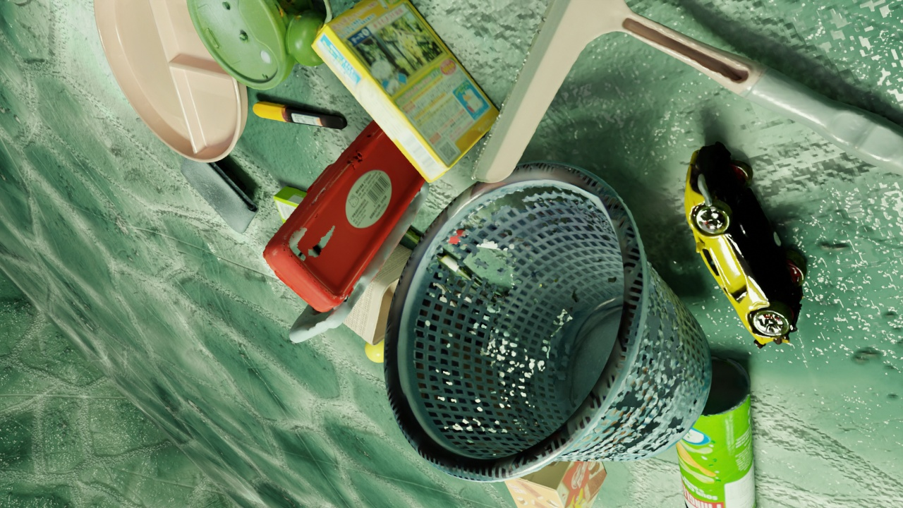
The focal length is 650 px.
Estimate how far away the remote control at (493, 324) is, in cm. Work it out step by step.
Opposite edges: (448, 334), (550, 334)
Real size across the view: about 11.3 cm
Apparent size = 550 - 448 = 102 px
Distance = focal length * real size / apparent size = 650 * 11.3 / 102 = 72.0 cm
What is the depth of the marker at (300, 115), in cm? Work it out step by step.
Opposite edges: (253, 107), (347, 124)
Real size across the view: about 10.1 cm
Apparent size = sqrt((347 - 253)^2 + (124 - 107)^2) = 96 px
Distance = focal length * real size / apparent size = 650 * 10.1 / 96 = 68.4 cm
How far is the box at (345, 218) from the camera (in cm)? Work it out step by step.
Opposite edges: (415, 167), (288, 337)
Real size across the view: about 19.2 cm
Apparent size = sqrt((415 - 288)^2 + (337 - 167)^2) = 212 px
Distance = focal length * real size / apparent size = 650 * 19.2 / 212 = 58.9 cm
